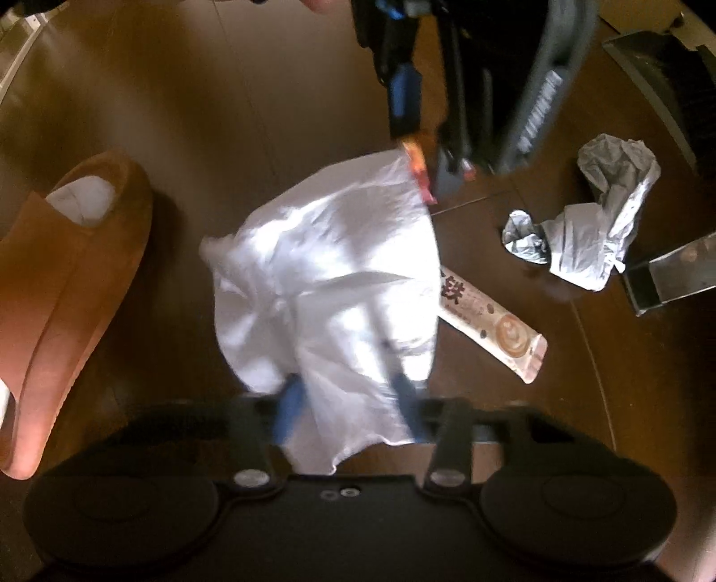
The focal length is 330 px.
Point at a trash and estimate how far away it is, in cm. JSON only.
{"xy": [326, 277], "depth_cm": 13.5}
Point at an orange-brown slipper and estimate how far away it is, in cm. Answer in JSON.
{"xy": [66, 276], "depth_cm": 13.2}
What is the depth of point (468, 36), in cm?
8.4
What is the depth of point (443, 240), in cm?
18.5
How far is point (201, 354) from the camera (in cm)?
17.5
